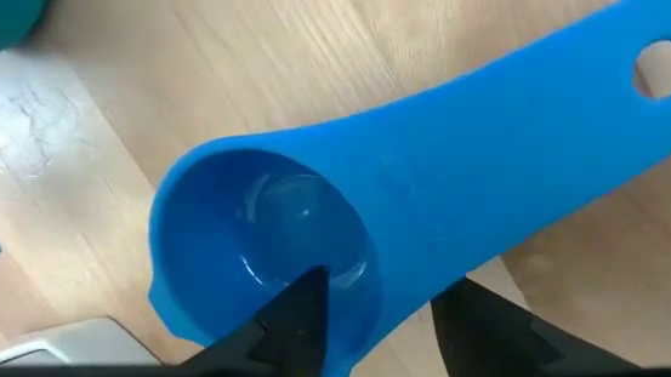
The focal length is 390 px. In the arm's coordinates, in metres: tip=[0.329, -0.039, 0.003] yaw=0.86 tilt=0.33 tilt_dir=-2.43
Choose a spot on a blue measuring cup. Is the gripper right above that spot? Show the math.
Blue measuring cup: at (324, 230)
Going straight down, the gripper lands at: (396, 260)
Gap right in the image ~ -0.022 m
Gap up in the image ~ 0.009 m
Image right, in the arm's axes = (cos(yaw), sin(yaw)) = (cos(0.86), sin(0.86)) = (0.652, 0.758)
Image up, in the arm's axes = (-sin(yaw), cos(yaw)) = (-0.758, 0.652)
Move = gap right * image right + gap up * image up = -0.022 * (0.652, 0.758) + 0.009 * (-0.758, 0.652) = (-0.021, -0.011) m
Goal = tip + move = (0.329, -0.039) + (-0.021, -0.011) = (0.308, -0.050) m
Length of the move = sqrt((-0.021)**2 + (-0.011)**2) = 0.024 m
Lined up (within 0.02 m)? 0.024 >= 0.02, so no
